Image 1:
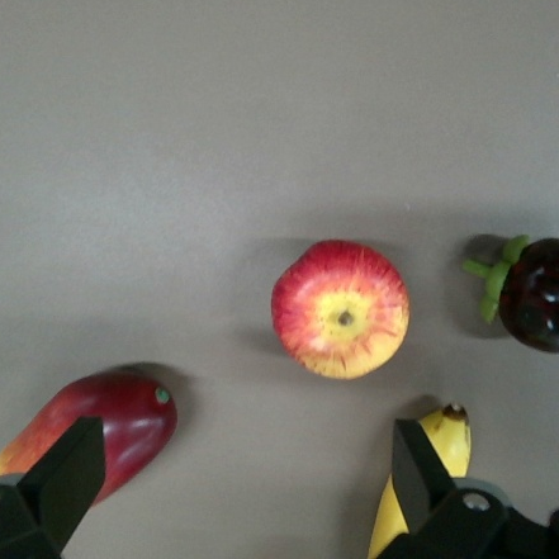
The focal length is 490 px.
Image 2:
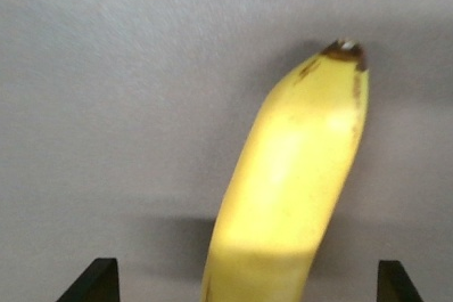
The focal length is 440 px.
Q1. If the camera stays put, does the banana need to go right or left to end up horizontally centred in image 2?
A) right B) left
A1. B) left

